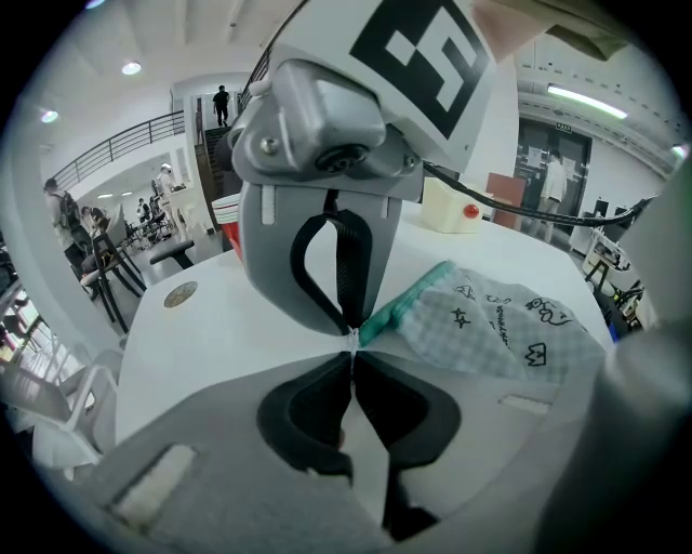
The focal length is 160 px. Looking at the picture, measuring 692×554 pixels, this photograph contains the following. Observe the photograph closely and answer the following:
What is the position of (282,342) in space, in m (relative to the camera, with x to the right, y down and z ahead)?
(-0.054, 0.057, 0.123)

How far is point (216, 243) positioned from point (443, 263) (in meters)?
2.218

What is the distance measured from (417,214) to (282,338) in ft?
1.471

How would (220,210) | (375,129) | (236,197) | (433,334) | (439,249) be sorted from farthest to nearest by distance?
1. (439,249)
2. (236,197)
3. (220,210)
4. (433,334)
5. (375,129)

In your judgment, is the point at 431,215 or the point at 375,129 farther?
the point at 431,215

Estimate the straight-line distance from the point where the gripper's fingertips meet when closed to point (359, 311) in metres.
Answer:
0.029

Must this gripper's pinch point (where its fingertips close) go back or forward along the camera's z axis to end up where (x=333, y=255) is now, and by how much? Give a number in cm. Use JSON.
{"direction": "forward", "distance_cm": 13.1}

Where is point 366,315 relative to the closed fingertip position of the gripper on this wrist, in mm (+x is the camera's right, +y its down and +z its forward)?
(7, -18, 21)

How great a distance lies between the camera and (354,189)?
9.3cm

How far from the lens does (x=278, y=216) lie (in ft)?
0.257

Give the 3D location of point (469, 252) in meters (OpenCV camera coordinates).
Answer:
(0.208, -0.035, 0.241)

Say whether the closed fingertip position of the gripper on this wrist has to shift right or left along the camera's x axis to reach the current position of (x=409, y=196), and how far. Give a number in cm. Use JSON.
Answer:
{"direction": "right", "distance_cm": 3.7}

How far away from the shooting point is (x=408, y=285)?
0.179 m

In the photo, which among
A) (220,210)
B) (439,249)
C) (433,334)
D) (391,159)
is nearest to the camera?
(391,159)

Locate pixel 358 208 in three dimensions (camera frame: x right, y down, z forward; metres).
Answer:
(0.006, -0.042, 0.100)

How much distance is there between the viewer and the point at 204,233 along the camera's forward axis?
1.948 meters

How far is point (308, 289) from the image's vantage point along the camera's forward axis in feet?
0.337

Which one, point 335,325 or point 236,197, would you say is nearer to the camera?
point 335,325

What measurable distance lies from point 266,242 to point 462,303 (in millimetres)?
144

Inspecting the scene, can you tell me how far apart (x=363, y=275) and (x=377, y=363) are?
0.063 m

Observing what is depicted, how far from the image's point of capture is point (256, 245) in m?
0.078

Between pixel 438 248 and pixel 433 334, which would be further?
pixel 438 248

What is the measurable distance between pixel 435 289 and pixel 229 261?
30.1 centimetres

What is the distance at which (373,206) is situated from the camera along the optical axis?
0.104 meters

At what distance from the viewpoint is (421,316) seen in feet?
0.398

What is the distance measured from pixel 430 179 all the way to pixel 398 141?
305 mm

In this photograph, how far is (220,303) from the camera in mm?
160
